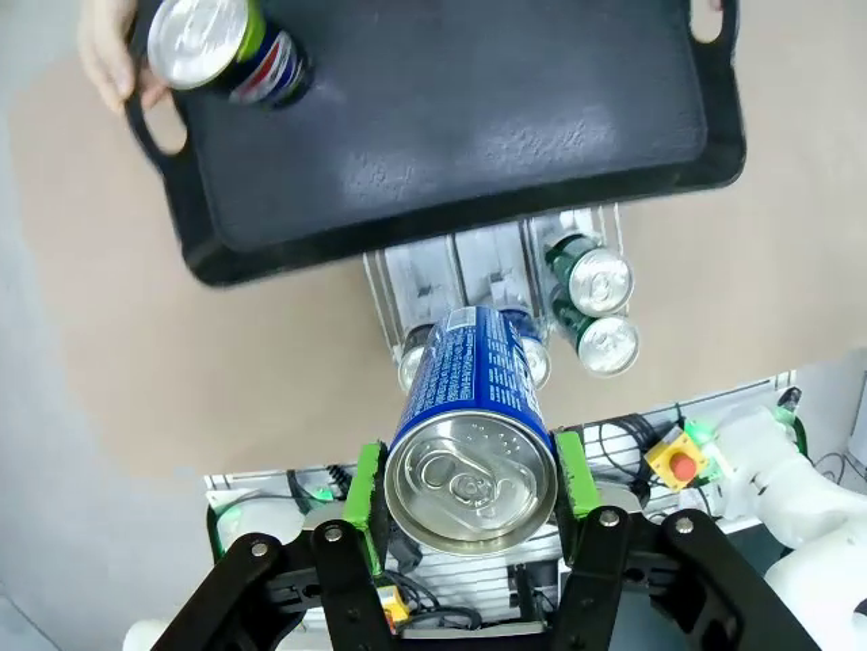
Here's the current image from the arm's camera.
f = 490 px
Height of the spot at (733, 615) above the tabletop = 44.9 cm
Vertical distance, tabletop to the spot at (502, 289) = 3.3 cm
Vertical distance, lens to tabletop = 50.0 cm
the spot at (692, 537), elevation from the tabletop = 42.7 cm
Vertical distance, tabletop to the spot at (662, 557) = 42.9 cm
